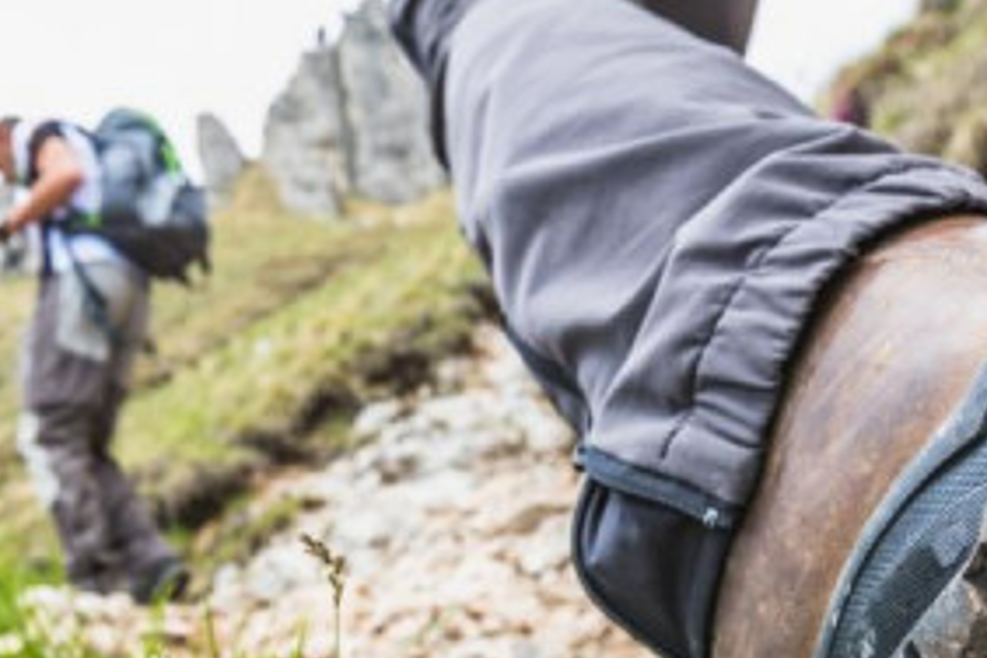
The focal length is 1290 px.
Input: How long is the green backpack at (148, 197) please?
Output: Approx. 0.54 m.
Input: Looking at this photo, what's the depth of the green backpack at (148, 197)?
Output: Approx. 3.73 m.
